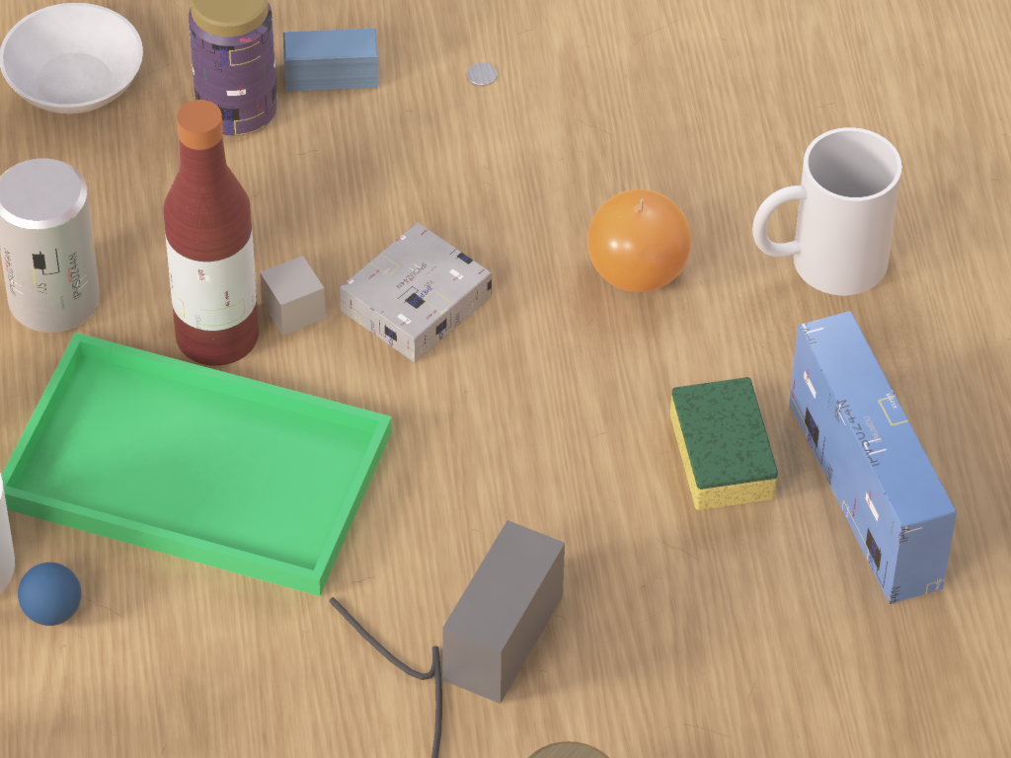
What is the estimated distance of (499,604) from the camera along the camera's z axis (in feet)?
7.97

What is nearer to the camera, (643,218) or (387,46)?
(643,218)

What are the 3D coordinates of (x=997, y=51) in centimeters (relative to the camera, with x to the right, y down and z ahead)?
(37.8, -25.2, 283.1)

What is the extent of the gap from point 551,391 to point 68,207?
0.36 m

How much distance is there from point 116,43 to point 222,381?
0.34 metres

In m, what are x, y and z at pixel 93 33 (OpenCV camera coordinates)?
(-0.315, -0.265, 2.814)

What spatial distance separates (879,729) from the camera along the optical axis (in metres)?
2.44

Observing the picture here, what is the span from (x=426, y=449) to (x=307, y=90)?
35.4cm

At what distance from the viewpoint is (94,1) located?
2.85 meters

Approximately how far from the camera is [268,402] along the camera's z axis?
102.49 inches

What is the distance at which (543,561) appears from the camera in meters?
2.45

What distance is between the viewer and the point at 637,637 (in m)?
2.49

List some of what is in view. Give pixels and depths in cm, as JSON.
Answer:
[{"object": "ball", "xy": [49, 593], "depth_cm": 245.9}, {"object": "bottle", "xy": [209, 245], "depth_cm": 252.8}]

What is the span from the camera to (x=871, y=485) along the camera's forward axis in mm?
2478

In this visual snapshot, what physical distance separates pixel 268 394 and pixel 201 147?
0.21 m

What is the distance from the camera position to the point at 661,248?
2629 millimetres

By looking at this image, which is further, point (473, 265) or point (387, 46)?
point (387, 46)

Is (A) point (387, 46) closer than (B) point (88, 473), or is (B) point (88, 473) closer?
(B) point (88, 473)
